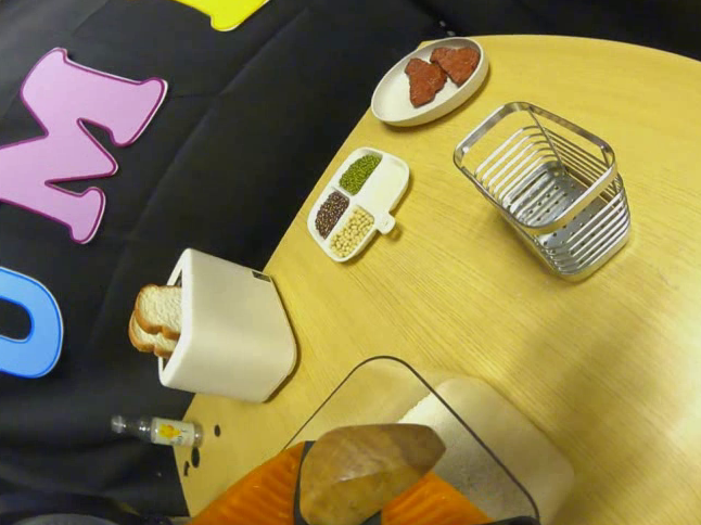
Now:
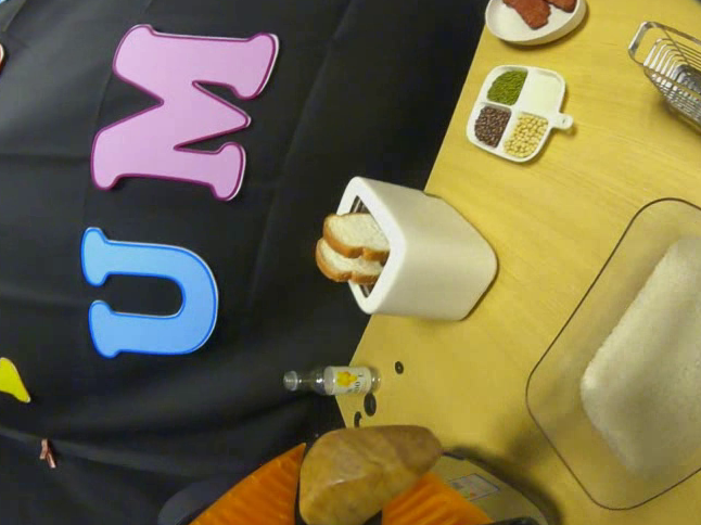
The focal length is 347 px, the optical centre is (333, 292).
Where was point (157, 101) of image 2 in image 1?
[43, 132]
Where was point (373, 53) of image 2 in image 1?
[256, 115]
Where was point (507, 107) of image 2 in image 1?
[348, 197]
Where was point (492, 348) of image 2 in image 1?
[280, 435]
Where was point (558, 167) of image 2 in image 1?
[370, 273]
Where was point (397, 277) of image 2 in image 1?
[183, 360]
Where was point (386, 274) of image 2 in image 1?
[176, 356]
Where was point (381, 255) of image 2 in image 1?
[175, 336]
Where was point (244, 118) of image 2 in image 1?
[112, 165]
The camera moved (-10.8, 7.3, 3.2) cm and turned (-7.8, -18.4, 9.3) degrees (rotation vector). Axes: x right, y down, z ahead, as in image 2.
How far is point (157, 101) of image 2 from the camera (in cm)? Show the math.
Match in image 1: (43, 132)
Lens distortion: too large to triangulate
Depth ≈ 46.4 cm
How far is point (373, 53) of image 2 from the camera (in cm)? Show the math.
Match in image 1: (256, 115)
Lens distortion: too large to triangulate
Depth ≈ 51.0 cm
